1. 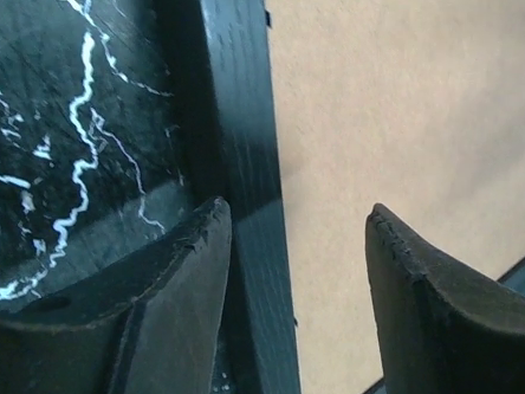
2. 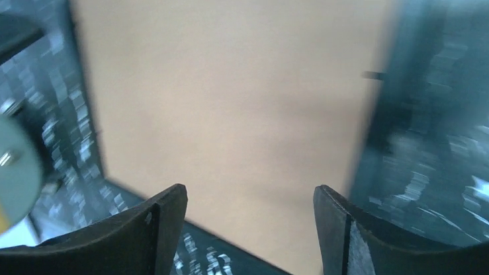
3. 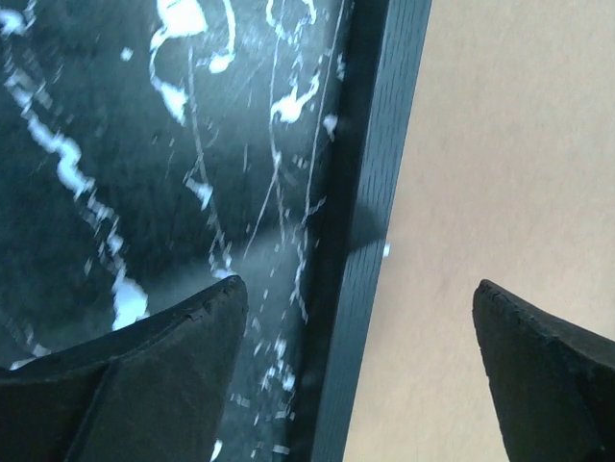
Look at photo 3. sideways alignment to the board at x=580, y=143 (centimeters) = right: 12.0
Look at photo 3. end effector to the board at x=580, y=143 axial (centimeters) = 10.0
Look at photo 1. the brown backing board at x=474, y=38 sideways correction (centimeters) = right: 7.0
